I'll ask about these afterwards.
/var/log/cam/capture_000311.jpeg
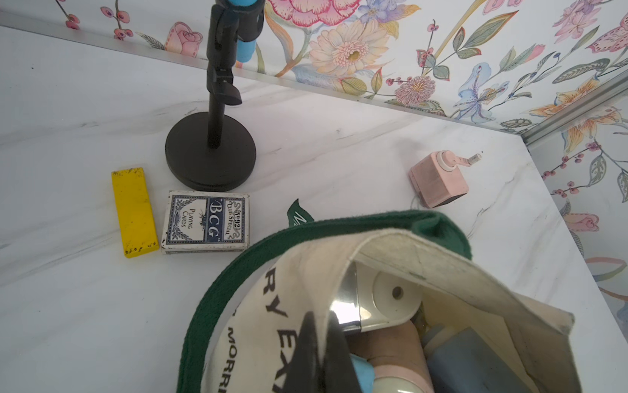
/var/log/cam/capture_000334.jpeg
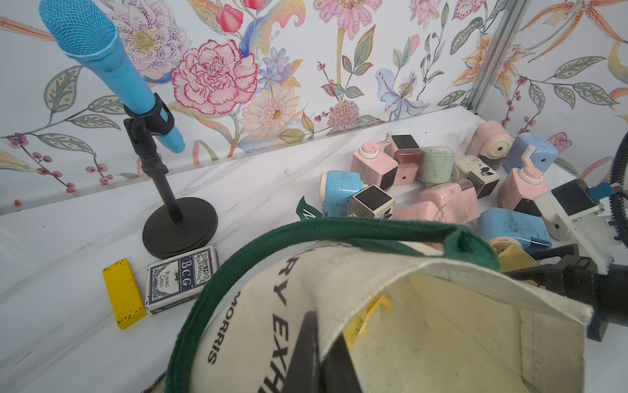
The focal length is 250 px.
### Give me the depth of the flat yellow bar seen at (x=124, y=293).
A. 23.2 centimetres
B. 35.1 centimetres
B

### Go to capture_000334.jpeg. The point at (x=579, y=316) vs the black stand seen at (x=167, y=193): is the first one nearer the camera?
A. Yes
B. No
A

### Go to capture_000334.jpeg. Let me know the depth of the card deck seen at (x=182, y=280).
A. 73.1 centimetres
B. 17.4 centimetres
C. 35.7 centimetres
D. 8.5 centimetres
C

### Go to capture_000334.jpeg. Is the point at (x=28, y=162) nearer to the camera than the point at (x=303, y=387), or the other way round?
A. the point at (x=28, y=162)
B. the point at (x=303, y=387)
B

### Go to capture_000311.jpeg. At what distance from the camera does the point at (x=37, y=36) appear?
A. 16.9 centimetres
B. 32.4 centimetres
B

